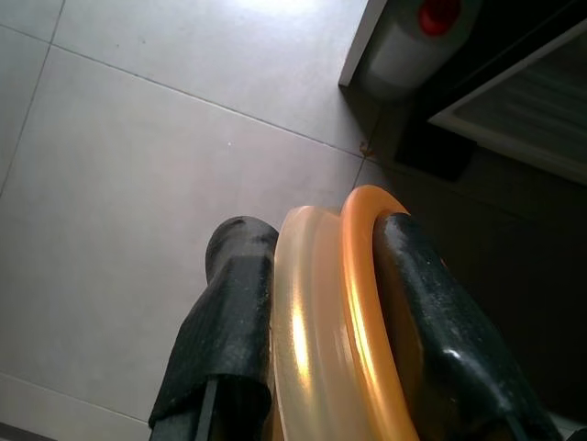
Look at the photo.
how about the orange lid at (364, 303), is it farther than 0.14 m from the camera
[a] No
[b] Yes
[a]
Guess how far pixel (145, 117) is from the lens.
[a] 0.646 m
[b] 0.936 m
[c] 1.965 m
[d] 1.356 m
[a]
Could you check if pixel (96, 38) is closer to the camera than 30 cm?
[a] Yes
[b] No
[b]
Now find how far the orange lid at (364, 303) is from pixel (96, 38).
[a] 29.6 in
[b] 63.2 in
[a]
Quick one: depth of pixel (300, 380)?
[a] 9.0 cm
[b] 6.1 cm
[b]
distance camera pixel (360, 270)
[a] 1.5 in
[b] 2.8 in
[b]
